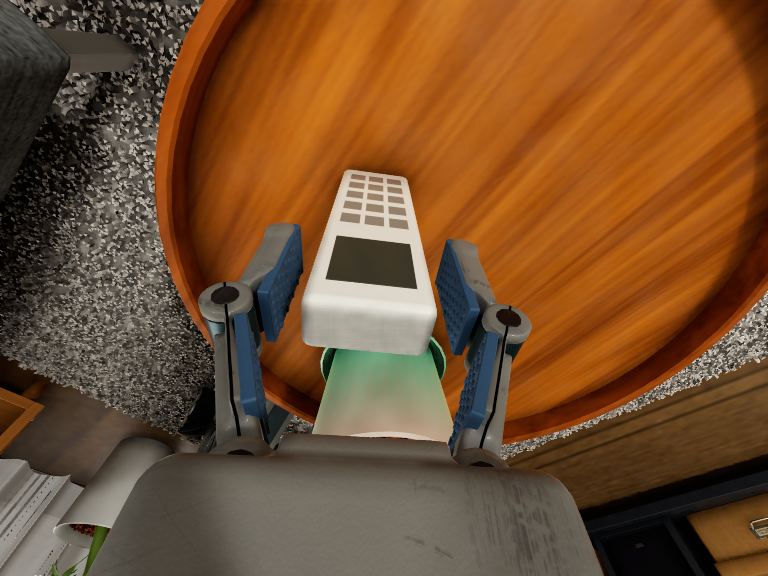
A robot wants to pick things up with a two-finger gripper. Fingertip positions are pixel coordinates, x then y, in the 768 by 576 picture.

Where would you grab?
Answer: [[289, 284], [452, 280]]

